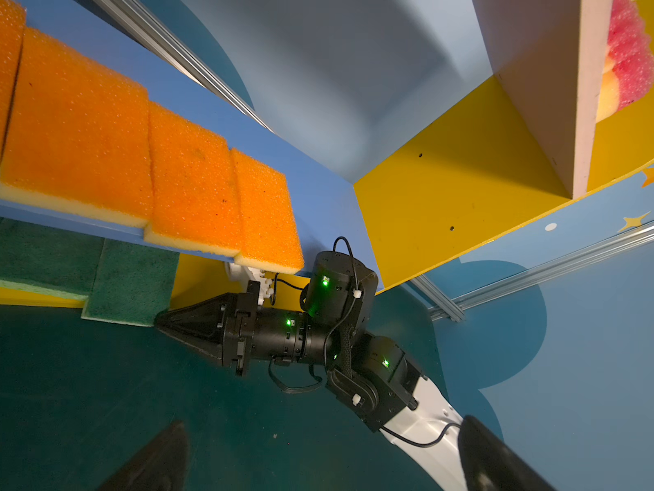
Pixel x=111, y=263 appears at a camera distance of 0.270 meters.
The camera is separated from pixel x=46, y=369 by 0.224 meters.
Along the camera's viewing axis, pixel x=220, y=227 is 0.226 meters out.
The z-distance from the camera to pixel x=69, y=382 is 0.230 meters.
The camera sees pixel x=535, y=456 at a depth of 0.649 meters.
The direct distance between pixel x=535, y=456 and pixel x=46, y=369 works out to 0.960 meters.
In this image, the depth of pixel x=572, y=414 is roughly 0.647 meters.
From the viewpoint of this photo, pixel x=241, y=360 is 0.274 meters away.
